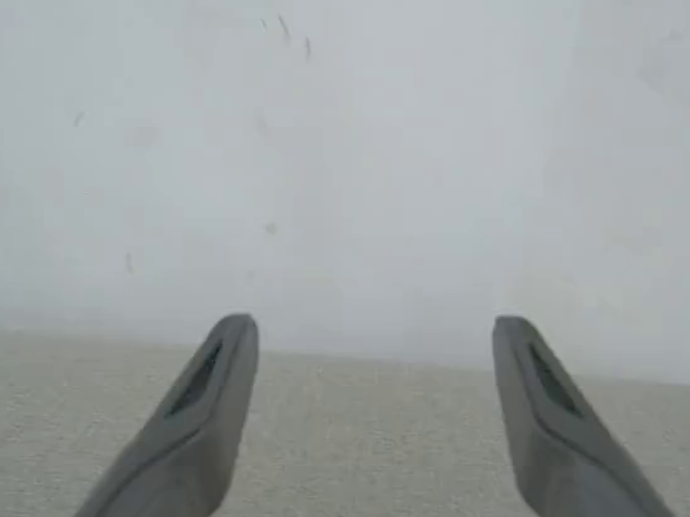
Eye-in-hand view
[INFO] viewer distance to point (x=131, y=191): 20.5 inches
[INFO] point (x=598, y=192) to point (x=199, y=252) straight line: 13.5 inches
[INFO] depth gap point (x=157, y=30) vs point (x=477, y=424): 3.1 inches
